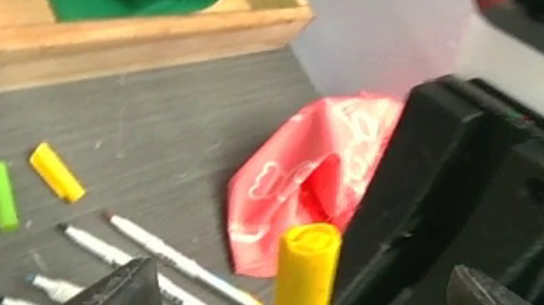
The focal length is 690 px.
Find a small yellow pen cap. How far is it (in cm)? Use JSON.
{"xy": [309, 248], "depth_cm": 15.7}
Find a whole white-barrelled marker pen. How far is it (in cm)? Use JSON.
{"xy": [54, 284], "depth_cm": 39.9}
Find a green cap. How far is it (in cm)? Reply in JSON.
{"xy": [0, 201], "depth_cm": 39.8}
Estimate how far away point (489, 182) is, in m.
0.207
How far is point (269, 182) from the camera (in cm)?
53.6
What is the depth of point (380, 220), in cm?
21.1
